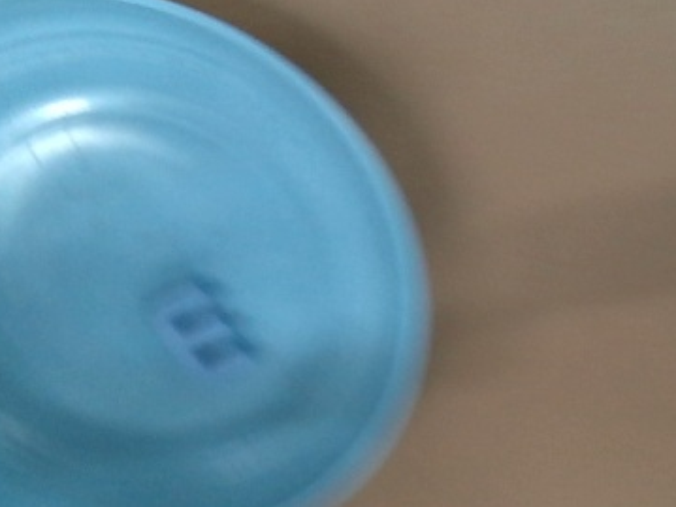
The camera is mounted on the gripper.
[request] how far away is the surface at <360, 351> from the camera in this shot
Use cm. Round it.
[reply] 26 centimeters
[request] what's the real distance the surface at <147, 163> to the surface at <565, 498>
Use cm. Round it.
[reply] 21 centimeters
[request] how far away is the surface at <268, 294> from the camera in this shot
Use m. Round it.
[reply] 0.26 meters
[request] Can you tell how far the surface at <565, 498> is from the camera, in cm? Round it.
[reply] 29 centimeters
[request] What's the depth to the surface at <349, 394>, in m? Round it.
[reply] 0.27 meters
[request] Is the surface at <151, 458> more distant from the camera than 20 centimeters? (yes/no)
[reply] Yes
